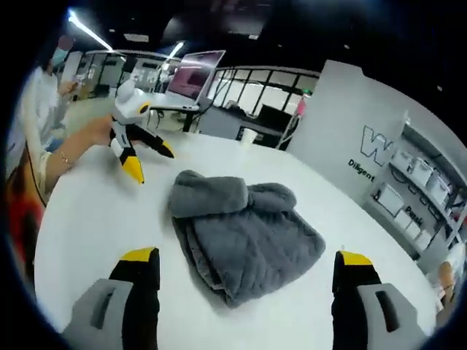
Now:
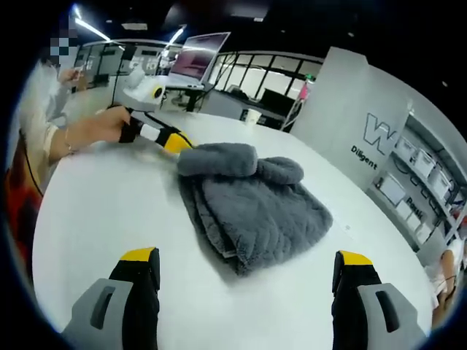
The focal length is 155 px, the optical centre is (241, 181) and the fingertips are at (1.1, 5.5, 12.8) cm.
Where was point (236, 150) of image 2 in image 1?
[225, 189]
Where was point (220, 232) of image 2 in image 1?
[209, 267]
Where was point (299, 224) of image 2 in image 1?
[289, 253]
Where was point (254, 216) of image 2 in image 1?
[242, 252]
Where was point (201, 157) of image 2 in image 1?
[191, 198]
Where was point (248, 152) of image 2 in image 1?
[238, 189]
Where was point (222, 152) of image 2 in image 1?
[212, 190]
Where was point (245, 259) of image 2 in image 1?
[231, 293]
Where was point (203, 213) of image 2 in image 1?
[193, 247]
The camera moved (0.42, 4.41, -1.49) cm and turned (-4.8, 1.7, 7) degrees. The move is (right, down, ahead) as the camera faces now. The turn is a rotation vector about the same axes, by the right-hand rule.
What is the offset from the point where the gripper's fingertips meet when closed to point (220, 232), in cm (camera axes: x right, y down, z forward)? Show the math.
Match in image 1: (209, 267)
Lens distortion: too large to triangulate
Depth ≈ 16.0 cm
Right of the camera ≈ -2.2 cm
Down from the camera ≈ 5.5 cm
Offset = (right, down, depth) - fingertips = (-2.2, 5.5, 16.0) - (1.1, 5.5, 12.8) = (-3.3, 0.0, 3.2) cm
Would closing now pinch that exact spot? no
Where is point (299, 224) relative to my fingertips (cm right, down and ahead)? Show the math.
Match in image 1: (289, 253)
Lens distortion: too large to triangulate
Depth ≈ 22.4 cm
Right of the camera ≈ 9.1 cm
Down from the camera ≈ 6.7 cm
Offset = (right, down, depth) - fingertips = (9.1, 6.7, 22.4) - (1.1, 5.5, 12.8) = (8.0, 1.2, 9.6) cm
Would closing now pinch that exact spot? no
